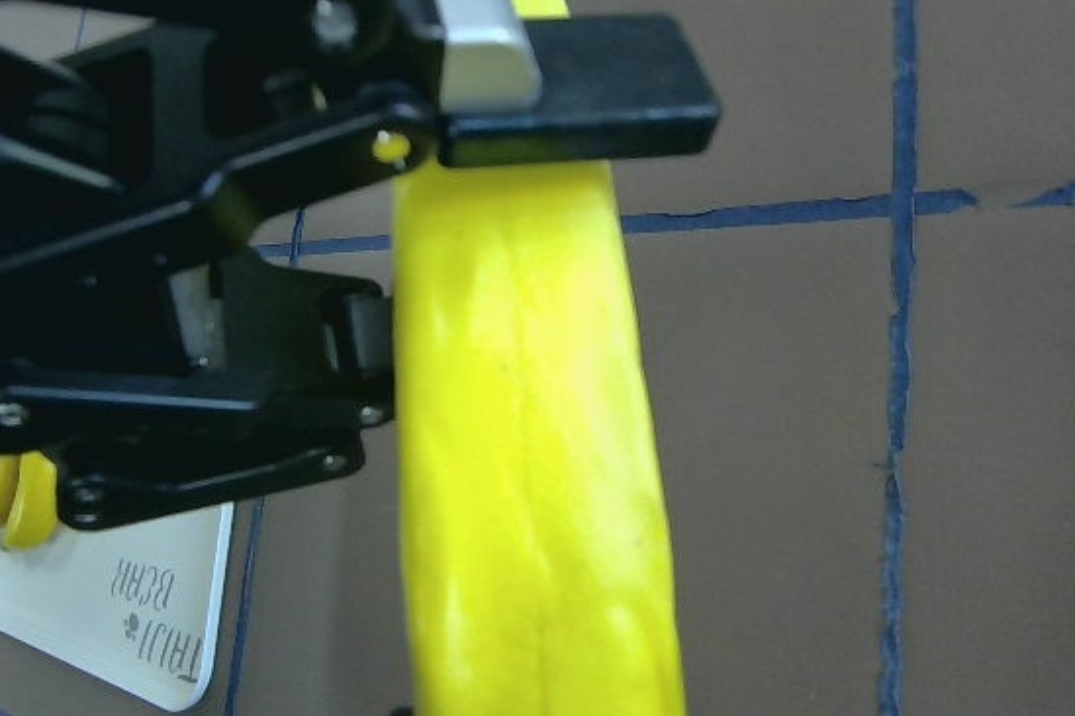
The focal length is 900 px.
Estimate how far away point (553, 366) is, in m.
0.129
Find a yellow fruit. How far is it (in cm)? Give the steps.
Position in the image: (533, 515)
Endpoints: (401, 467), (655, 447)
Size in the image = √((655 − 401)² + (467 − 447)²) = 255 px
Physical size ≈ 3.6 cm
Distance = focal length × physical size / size in the image = 900 × 3.6 / 255 = 12.7 cm
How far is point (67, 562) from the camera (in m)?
0.747
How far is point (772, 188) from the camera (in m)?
0.422
